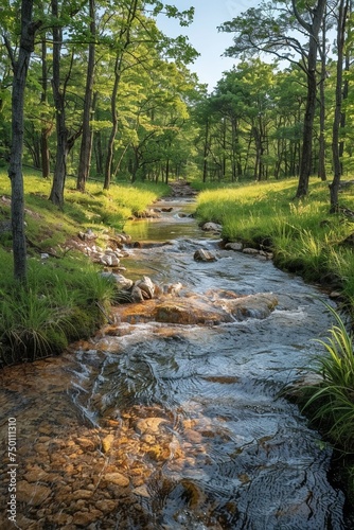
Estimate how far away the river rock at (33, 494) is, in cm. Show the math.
Endpoints: (16, 485), (50, 493)
True size ≈ 23.8 cm
Apparent size = √((50 - 16)² + (493 - 485)²) = 35 px
Focal length ≈ 360 px
Distance = focal length · true size / apparent size = 360 · 23.8 / 35 = 244.8 cm
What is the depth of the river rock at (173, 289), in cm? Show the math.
Endpoints: (163, 288), (182, 288)
True size ≈ 37.9 cm
Apparent size = 182 - 163 = 19 px
Distance = focal length · true size / apparent size = 360 · 37.9 / 19 = 718.1 cm
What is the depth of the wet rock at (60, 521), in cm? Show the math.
Endpoints: (46, 520), (72, 520)
True size ≈ 16.7 cm
Apparent size = 72 - 46 = 26 px
Distance = focal length · true size / apparent size = 360 · 16.7 / 26 = 231.2 cm
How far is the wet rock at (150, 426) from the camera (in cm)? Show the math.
Endpoints: (135, 425), (166, 422)
True size ≈ 27.8 cm
Apparent size = √((166 - 135)² + (425 - 422)²) = 31 px
Distance = focal length · true size / apparent size = 360 · 27.8 / 31 = 322.8 cm
